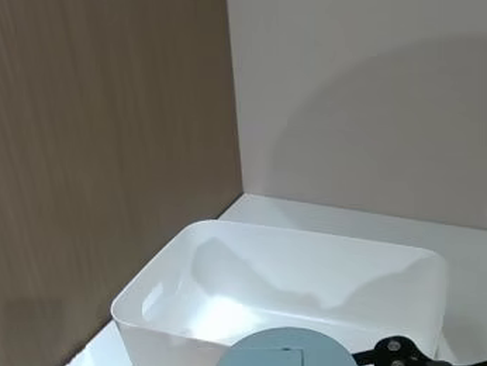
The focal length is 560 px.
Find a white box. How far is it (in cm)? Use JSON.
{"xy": [228, 280], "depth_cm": 68.7}
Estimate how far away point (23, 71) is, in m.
0.513
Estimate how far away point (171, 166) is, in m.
0.763
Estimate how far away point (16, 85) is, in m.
0.508
